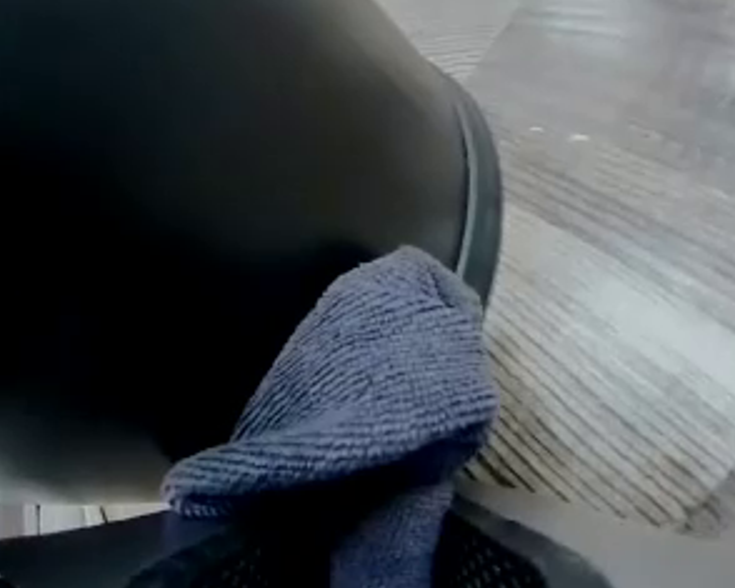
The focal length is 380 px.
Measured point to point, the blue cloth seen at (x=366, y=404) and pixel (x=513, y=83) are 125 millimetres apart.
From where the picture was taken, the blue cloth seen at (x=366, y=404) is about 72 millimetres away.
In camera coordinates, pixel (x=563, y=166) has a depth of 105 millimetres.
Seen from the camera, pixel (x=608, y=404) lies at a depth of 83 millimetres.
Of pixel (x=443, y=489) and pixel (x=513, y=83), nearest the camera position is pixel (x=443, y=489).
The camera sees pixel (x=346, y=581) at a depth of 79 millimetres.
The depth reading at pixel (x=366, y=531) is 80 millimetres.
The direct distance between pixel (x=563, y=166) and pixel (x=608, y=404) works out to 71 millimetres.
